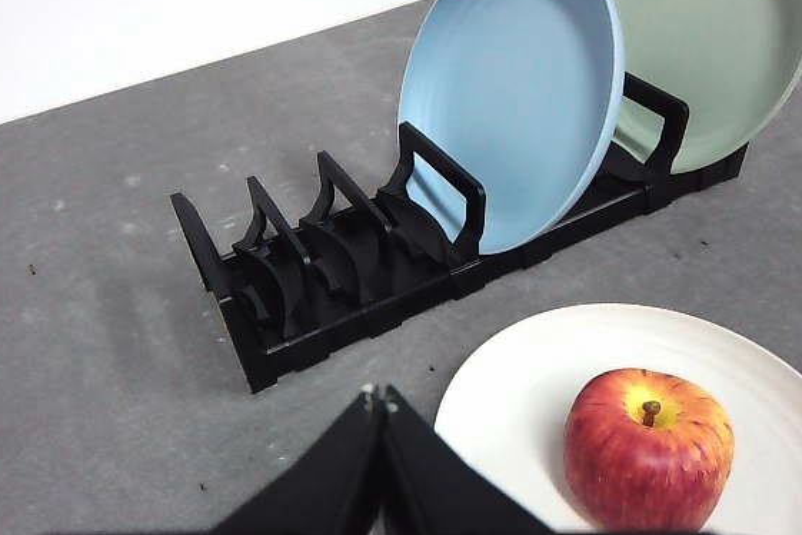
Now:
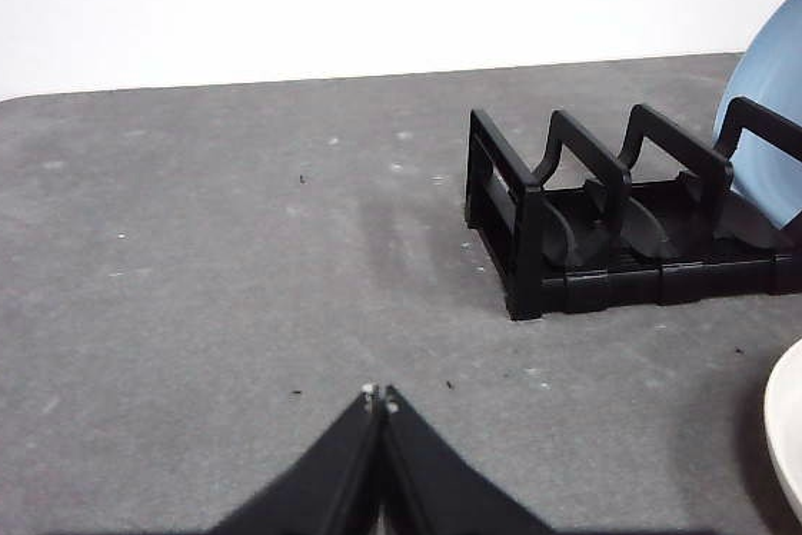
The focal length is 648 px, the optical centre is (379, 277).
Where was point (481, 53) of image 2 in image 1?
[197, 50]
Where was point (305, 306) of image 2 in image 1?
[58, 438]
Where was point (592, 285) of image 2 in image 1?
[311, 342]
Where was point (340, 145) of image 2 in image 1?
[67, 209]
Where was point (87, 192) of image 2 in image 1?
out of view
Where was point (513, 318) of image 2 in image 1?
[254, 390]
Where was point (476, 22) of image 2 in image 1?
[181, 20]
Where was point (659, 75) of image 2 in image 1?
[369, 42]
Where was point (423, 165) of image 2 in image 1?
[156, 218]
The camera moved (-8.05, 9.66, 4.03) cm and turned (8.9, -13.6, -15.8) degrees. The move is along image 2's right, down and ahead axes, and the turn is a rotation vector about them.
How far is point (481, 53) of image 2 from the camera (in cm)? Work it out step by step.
In image 1: (197, 50)
Lens distortion: small
Corrected for the turn = (197, 50) rotated by (-8.9, 13.6, 15.8) degrees = (408, 144)
Parallax in y = 144 - 53 = 91 px
Pixels from centre = 144 - 277 = -133 px
Depth = (focal length · move down - pixels from centre · move ahead) / parallax = (648 · 9.66 - (-133) · 4.03) / 91 = (6259.68 - (-535.99)) / 91 = 6795.67 / 91 = 74.7 cm
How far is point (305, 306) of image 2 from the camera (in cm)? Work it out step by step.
In image 1: (58, 438)
Lens distortion: small
Corrected for the turn = (58, 438) rotated by (-8.9, 13.6, 15.8) degrees = (180, 459)
Parallax in y = 459 - 306 = 153 px
Pixels from centre = 459 - 277 = 182 px
Depth = (focal length · move down - pixels from centre · move ahead) / parallax = (648 · 9.66 - 182 · 4.03) / 153 = (6259.68 - 733.46) / 153 = 5526.22 / 153 = 36.1 cm
